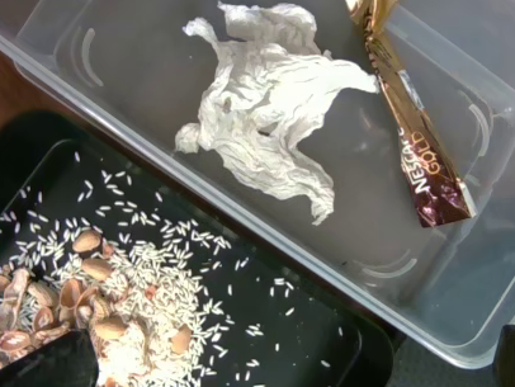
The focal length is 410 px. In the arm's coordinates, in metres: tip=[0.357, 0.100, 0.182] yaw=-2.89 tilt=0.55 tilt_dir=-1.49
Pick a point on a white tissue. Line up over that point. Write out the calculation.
White tissue: pixel (268, 97)
Going straight down, the gripper lands at: (268, 277)
Gap right in the image ~ -0.003 m
Gap up in the image ~ 0.110 m
Image right, in the arm's axes = (cos(yaw), sin(yaw)) = (cos(-2.89), sin(-2.89)) = (-0.969, -0.249)
Image up, in the arm's axes = (-sin(yaw), cos(yaw)) = (0.249, -0.969)
Move = gap right * image right + gap up * image up = -0.003 * (-0.969, -0.249) + 0.110 * (0.249, -0.969) = (0.030, -0.106) m
New position = tip + move = (0.357, 0.100) + (0.030, -0.106) = (0.387, -0.006) m
Distance to move = sqrt(0.030**2 + (-0.106)**2) = 0.110 m
Already lined up (within 0.02 m)? 0.110 >= 0.02, so no
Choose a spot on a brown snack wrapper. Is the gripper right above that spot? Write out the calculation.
Brown snack wrapper: pixel (443, 202)
Going straight down, the gripper lands at: (268, 277)
Gap right in the image ~ 0.113 m
Gap up in the image ~ 0.051 m
Image right, in the arm's axes = (cos(yaw), sin(yaw)) = (cos(-2.89), sin(-2.89)) = (-0.969, -0.249)
Image up, in the arm's axes = (-sin(yaw), cos(yaw)) = (0.249, -0.969)
Move = gap right * image right + gap up * image up = 0.113 * (-0.969, -0.249) + 0.051 * (0.249, -0.969) = (-0.097, -0.078) m
New position = tip + move = (0.357, 0.100) + (-0.097, -0.078) = (0.260, 0.022) m
Distance to move = sqrt((-0.097)**2 + (-0.078)**2) = 0.124 m
Lined up (within 0.02 m)? 0.124 >= 0.02, so no
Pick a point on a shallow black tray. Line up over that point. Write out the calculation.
Shallow black tray: pixel (28, 160)
Going straight down, the gripper lands at: (268, 277)
Gap right in the image ~ -0.157 m
Gap up in the image ~ 0.075 m
Image right, in the arm's axes = (cos(yaw), sin(yaw)) = (cos(-2.89), sin(-2.89)) = (-0.969, -0.249)
Image up, in the arm's axes = (-sin(yaw), cos(yaw)) = (0.249, -0.969)
Move = gap right * image right + gap up * image up = -0.157 * (-0.969, -0.249) + 0.075 * (0.249, -0.969) = (0.171, -0.034) m
New position = tip + move = (0.357, 0.100) + (0.171, -0.034) = (0.528, 0.066) m
Distance to move = sqrt(0.171**2 + (-0.034)**2) = 0.174 m
Already lined up (within 0.02 m)? 0.174 >= 0.02, so no
